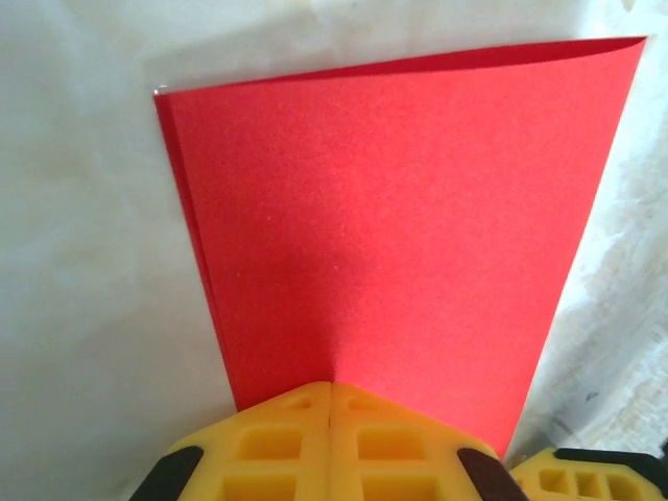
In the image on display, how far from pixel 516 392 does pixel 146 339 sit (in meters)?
0.139

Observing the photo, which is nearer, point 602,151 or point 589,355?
point 602,151

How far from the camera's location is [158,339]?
0.067m

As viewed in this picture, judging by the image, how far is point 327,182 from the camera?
0.070m

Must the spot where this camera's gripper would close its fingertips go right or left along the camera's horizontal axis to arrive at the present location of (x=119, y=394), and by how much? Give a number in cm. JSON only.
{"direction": "left", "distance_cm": 3.5}

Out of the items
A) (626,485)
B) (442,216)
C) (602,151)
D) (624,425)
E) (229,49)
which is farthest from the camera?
(624,425)

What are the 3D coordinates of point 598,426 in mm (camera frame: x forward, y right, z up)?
(243, 162, -103)

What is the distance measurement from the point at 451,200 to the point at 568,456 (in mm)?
140

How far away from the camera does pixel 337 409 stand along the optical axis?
7.7cm

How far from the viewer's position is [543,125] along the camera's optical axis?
3.76 inches

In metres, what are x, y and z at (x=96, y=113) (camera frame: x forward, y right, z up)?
(0.051, -0.029, 0.018)

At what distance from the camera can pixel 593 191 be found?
0.404ft

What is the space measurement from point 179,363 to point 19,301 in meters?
0.026

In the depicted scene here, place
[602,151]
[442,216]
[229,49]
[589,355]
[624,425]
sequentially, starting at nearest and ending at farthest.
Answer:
[229,49]
[442,216]
[602,151]
[589,355]
[624,425]

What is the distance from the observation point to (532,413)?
0.174 metres

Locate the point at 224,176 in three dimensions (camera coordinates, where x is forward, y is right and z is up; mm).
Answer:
(61, -15, 12)

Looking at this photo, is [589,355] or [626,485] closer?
[626,485]

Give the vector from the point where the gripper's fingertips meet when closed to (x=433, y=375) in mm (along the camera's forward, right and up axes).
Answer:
(21, 29, 0)

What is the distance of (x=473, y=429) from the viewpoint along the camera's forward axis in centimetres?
14.6

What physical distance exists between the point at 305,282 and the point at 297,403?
0.025m

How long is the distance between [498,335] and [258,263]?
8.9 cm

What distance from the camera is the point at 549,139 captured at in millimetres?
99

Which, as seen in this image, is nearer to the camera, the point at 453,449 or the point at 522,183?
the point at 453,449

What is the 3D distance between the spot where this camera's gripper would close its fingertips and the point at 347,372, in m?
0.008

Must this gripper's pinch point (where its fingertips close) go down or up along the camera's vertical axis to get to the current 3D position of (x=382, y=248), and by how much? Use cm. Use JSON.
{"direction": "up", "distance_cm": 3.5}

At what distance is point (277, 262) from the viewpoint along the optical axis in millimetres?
72

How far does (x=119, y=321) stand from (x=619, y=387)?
27.1cm
